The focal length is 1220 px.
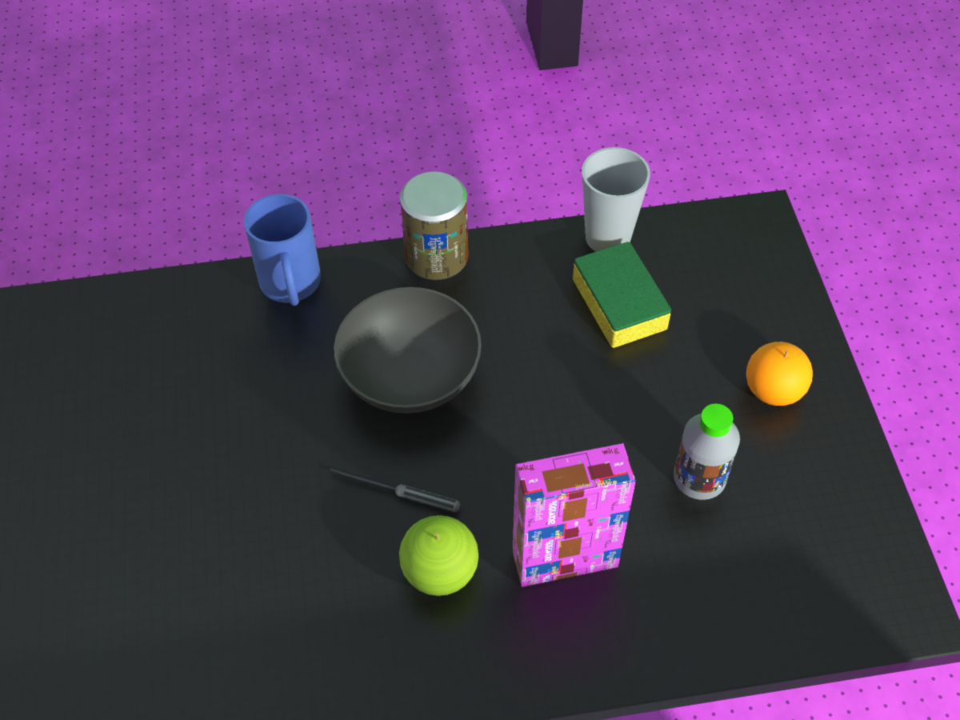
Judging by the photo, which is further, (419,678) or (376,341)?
(376,341)

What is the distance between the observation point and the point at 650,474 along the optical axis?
1.27m

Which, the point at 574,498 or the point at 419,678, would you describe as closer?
the point at 574,498

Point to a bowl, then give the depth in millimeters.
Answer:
(407, 350), 1352 millimeters

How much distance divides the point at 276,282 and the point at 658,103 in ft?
4.51

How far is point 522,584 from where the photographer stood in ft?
3.90

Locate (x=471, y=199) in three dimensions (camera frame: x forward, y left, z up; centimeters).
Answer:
(237.5, 1.6, 31.3)

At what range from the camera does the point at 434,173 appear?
53.51 inches

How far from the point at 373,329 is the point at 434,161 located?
1145mm

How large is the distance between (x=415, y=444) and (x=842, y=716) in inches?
35.42

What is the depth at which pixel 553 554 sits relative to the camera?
1.15m

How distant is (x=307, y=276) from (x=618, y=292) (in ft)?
1.15

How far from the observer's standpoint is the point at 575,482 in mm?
1059

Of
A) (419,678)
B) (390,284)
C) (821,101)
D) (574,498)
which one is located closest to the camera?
(574,498)

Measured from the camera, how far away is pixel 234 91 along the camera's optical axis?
8.370 feet

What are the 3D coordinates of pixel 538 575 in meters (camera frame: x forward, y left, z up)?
(1.181, -0.057, -0.209)

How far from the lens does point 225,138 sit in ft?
8.12

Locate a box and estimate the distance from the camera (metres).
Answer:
[571,514], 1.087 metres

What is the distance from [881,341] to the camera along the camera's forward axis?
2.18 meters
